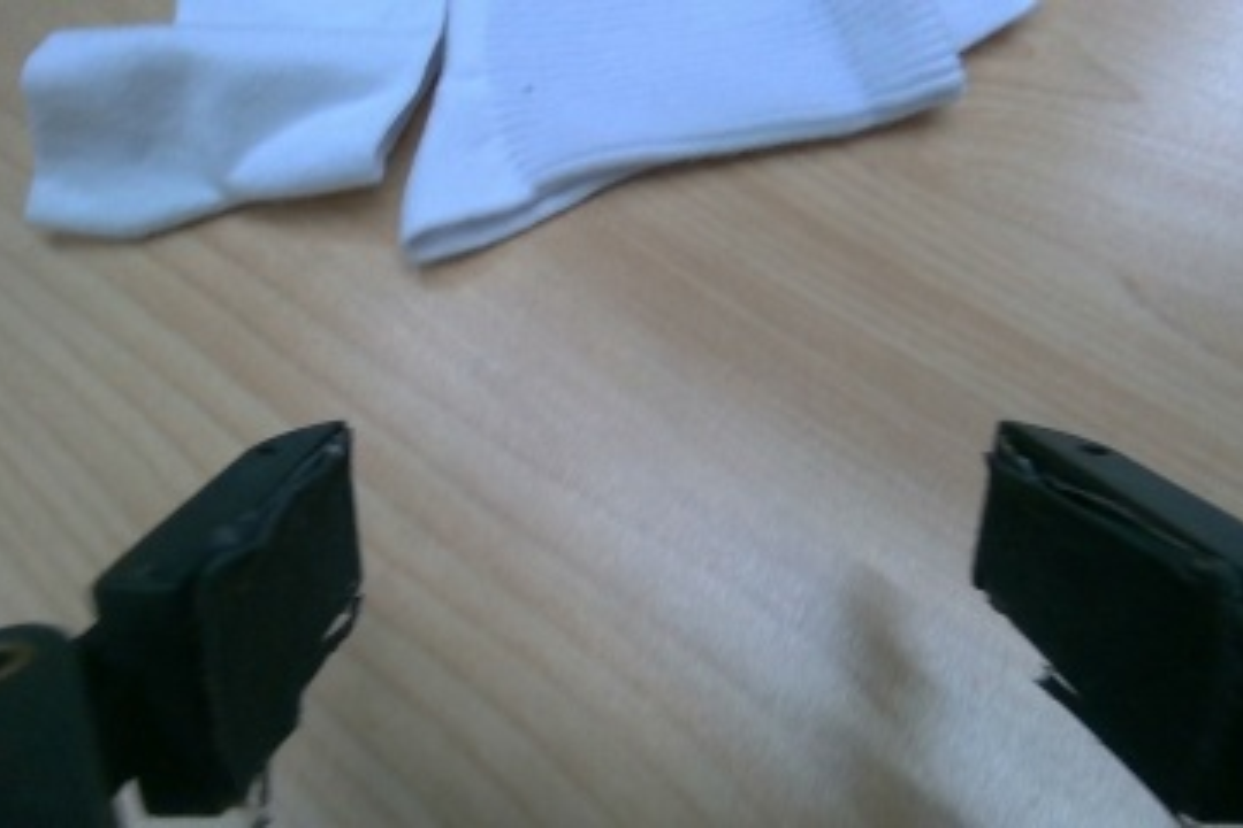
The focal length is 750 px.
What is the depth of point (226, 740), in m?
0.065
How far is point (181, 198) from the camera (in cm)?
18.0
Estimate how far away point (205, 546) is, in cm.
6.6
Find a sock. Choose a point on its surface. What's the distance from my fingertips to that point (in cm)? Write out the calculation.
Where the fingertips would meet: pixel (658, 457), depth: about 11.2 cm
Sock: pixel (233, 108), depth: about 17.8 cm
Ahead = object depth - fingertip depth = 17.8 - 11.2 = 6.6 cm
Right of the fingertips: about -9.6 cm
Down from the fingertips: about -7.9 cm
Total distance = sqrt(ahead^2 + right^2 + down^2) = sqrt(6.6^2 + (-9.6)^2 + (-7.9)^2) = 14.1 cm
